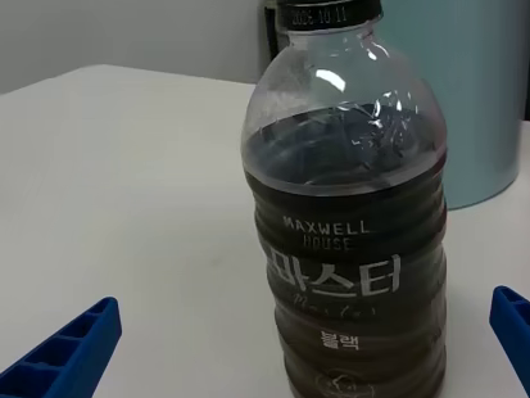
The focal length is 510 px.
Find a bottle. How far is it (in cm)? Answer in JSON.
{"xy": [348, 243], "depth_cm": 15.1}
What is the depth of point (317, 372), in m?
0.185
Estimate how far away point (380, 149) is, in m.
0.143
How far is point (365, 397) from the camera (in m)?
0.184
